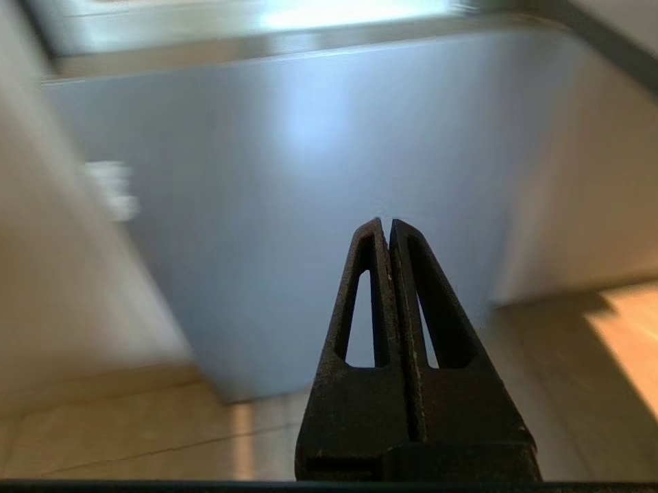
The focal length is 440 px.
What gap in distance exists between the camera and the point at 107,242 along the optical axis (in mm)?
728

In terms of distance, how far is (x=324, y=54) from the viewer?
49.8 centimetres

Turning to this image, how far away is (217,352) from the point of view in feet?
2.816

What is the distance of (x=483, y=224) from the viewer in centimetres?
75.6

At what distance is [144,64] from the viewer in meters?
0.492

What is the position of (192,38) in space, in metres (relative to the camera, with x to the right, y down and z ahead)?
(-0.158, -0.241, 0.522)

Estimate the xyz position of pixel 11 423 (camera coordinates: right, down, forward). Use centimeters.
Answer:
(-70.7, 39.6, 102.0)

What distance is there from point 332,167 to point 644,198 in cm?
73.5

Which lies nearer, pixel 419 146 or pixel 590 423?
pixel 419 146

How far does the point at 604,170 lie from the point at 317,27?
2.062ft

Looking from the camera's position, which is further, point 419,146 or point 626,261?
point 626,261

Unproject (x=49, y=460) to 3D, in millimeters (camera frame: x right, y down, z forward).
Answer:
(-594, 455, 967)

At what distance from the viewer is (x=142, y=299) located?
0.833 metres

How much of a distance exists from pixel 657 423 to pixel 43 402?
132.2 centimetres

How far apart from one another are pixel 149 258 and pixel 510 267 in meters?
0.748

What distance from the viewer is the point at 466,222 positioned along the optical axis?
74.1 cm

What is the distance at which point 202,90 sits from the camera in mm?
502

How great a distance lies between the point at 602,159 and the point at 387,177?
46.0cm

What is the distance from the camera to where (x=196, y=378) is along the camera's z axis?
1.054 m

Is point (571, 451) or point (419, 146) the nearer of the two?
point (419, 146)

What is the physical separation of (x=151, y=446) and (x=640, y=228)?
1.199 meters
